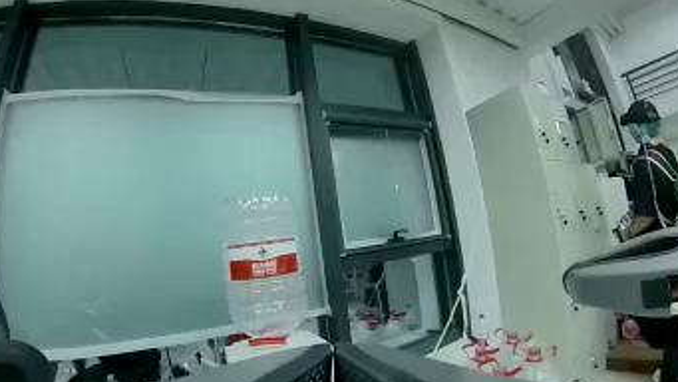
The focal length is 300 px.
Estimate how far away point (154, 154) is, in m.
1.306
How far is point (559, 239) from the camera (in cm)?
130.4
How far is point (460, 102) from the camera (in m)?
1.848
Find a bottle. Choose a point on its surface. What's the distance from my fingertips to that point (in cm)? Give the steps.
Where the fingertips would meet: pixel (349, 338), depth ≈ 11.0 cm
Bottle: pixel (265, 269), depth ≈ 80.3 cm
Forward = object depth - fingertip depth = 80.3 - 11.0 = 69.3 cm
Right of the fingertips ≈ -18.0 cm
Down from the fingertips ≈ 13.8 cm
Total distance = √(forward² + right² + down²) = √(69.3² + (-18.0)² + 13.8²) = 72.9 cm
